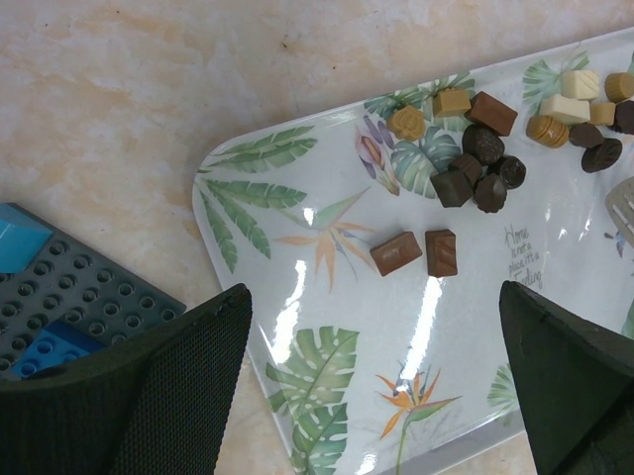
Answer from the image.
Operator: What lateral correction lines the TCP up with the chocolate at pixel (395, 252)?
Robot: Right 1.5 centimeters
Operator: Along the gripper's pointing direction, would the chocolate at pixel (395, 252) lie beyond a 8.7 centimeters advance?
Robot: Yes
Operator: Estimate the distance from the camera to the leaf-print tray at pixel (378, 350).
Robot: Approximately 34.4 centimeters
